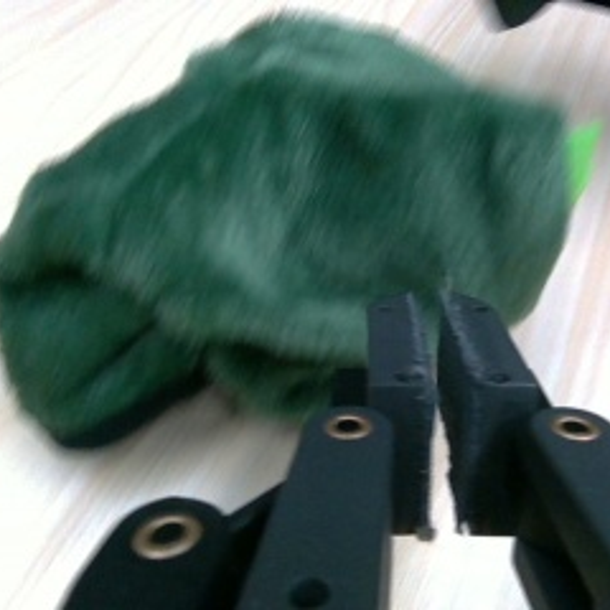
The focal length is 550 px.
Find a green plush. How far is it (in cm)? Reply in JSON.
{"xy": [329, 179], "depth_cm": 14.5}
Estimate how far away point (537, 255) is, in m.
0.147
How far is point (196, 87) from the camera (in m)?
0.150
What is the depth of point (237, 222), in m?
0.141
